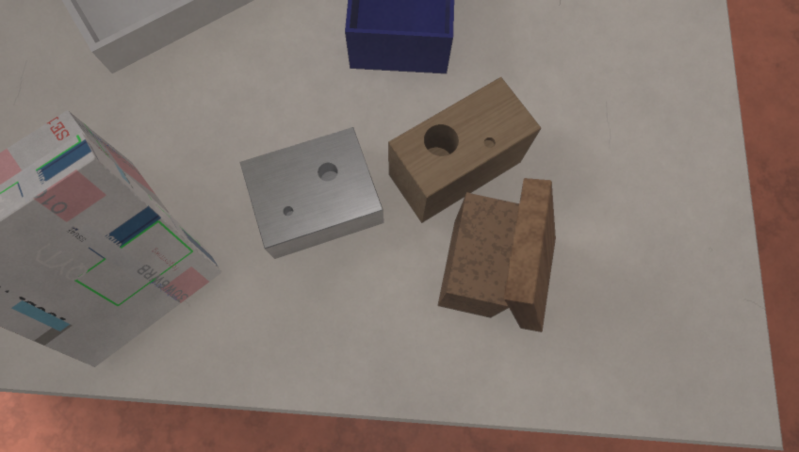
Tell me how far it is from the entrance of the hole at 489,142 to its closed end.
roughly 0.4 centimetres
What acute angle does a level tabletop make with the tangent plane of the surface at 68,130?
roughly 0°
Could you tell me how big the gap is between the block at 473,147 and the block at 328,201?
roughly 1.3 centimetres
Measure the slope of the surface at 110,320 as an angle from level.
roughly 69°
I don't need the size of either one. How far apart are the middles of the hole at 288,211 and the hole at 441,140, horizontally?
roughly 9.4 centimetres
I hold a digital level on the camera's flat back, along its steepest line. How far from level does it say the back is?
roughly 16°
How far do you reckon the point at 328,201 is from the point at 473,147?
roughly 8.9 centimetres
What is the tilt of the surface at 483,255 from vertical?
roughly 90°
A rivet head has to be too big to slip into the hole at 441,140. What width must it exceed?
roughly 2.0 centimetres
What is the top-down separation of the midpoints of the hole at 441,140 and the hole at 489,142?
roughly 2.7 centimetres
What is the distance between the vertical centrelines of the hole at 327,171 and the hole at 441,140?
roughly 6.6 centimetres
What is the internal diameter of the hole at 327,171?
roughly 1.2 centimetres
